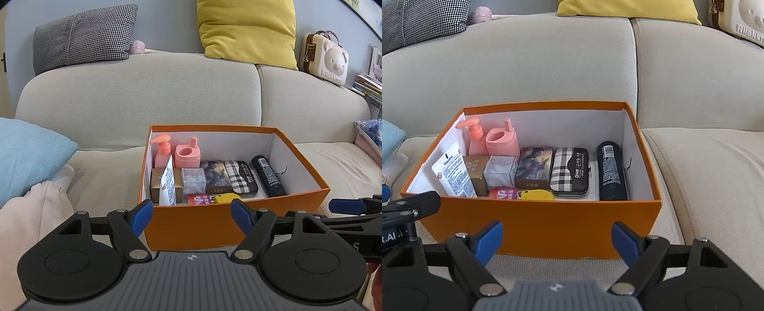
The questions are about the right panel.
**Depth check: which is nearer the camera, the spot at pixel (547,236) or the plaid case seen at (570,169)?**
the spot at pixel (547,236)

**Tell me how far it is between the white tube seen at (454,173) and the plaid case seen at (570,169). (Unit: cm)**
roughly 18.5 centimeters

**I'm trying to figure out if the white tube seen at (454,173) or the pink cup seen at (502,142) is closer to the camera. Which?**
the white tube

